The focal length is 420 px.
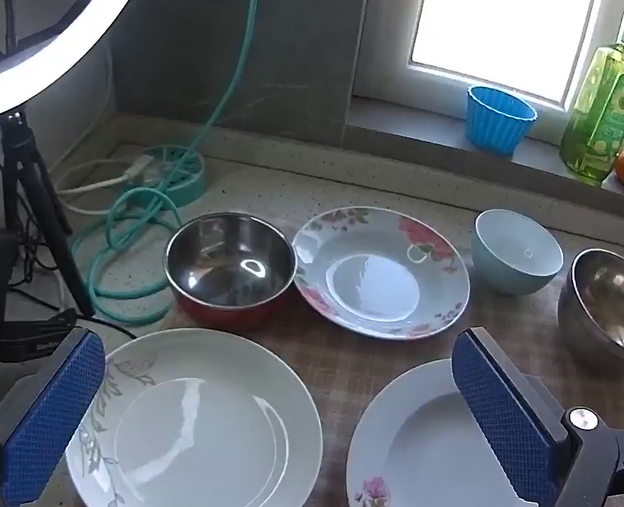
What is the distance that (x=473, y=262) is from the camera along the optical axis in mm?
428

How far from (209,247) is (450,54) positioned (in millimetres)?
500

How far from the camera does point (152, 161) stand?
47.6 cm

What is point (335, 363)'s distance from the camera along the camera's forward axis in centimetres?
34.8

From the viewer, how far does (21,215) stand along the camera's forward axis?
350 millimetres

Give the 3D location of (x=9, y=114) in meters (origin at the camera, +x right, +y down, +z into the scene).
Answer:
(-0.245, -0.107, 0.259)

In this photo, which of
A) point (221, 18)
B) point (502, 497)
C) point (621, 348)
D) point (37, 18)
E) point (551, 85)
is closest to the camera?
point (502, 497)

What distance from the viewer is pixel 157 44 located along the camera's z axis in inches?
19.88

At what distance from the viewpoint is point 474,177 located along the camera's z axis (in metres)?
0.571

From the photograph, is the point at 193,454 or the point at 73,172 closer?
the point at 193,454

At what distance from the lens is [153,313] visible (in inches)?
15.46

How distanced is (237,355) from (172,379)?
58 millimetres

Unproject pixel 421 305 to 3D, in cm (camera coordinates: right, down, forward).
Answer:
(10.8, 5.2, 40.0)

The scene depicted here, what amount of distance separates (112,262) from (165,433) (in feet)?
0.745

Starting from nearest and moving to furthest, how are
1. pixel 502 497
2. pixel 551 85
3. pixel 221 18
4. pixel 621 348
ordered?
pixel 502 497, pixel 621 348, pixel 221 18, pixel 551 85

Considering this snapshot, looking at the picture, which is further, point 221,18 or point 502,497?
point 221,18

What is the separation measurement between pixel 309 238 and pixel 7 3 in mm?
345

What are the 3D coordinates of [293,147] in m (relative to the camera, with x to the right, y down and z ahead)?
(-0.025, -0.149, 0.575)

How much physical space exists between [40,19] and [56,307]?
325 mm

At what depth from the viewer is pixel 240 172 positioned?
1.930 feet

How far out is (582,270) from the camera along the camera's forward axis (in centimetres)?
38.2

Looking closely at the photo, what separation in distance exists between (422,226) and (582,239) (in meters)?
0.353

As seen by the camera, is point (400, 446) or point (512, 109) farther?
point (512, 109)
